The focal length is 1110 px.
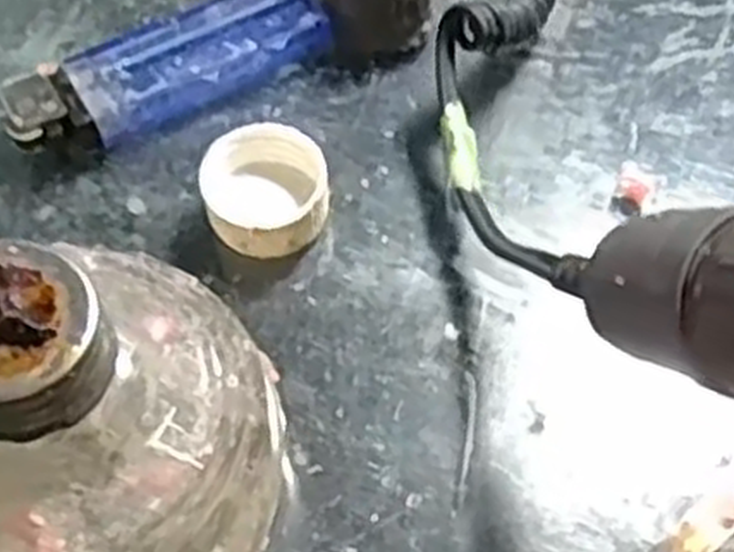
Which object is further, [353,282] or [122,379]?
[353,282]

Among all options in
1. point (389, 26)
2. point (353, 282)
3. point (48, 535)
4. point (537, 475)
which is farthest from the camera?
point (389, 26)

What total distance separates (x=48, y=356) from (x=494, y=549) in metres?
0.10

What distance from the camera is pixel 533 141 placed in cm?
28.7

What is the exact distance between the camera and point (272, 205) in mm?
269

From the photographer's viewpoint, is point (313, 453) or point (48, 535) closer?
point (48, 535)

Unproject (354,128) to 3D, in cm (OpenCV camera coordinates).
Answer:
(-0.3, -3.8, 28.9)

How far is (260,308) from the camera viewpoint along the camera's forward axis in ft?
0.86

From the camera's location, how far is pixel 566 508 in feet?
0.77

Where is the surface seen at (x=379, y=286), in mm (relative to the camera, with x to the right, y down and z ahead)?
(3, 3, 266)

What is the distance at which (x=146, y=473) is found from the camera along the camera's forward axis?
192 millimetres

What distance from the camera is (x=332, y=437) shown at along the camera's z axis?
0.24m

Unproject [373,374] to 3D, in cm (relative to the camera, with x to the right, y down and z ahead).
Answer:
(0.2, 2.2, 25.3)

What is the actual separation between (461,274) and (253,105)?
7.2 cm

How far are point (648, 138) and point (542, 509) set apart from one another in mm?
106

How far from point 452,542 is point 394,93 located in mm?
122

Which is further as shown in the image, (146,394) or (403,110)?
(403,110)

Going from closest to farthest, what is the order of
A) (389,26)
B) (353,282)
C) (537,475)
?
(537,475)
(353,282)
(389,26)

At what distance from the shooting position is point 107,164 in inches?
11.28

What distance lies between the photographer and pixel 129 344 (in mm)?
200

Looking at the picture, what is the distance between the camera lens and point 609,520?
23.4 cm

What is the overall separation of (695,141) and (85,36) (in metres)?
0.16

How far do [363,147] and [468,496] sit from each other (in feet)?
0.32
